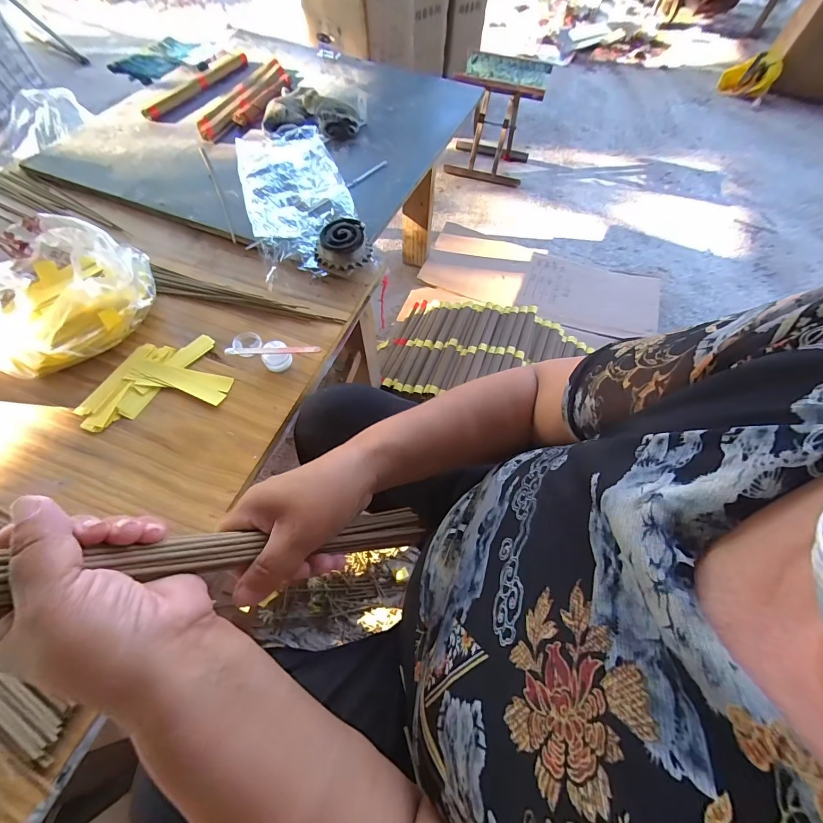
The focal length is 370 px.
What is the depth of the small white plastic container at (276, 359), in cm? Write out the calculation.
Edge pixels: (277, 339), (277, 373)
Actual span ≈ 4.5 cm
Span in pixels = 373 - 339 = 34 px
Distance = focal length * actual span / span in pixels = 370 * 4.5 / 34 = 49.0 cm
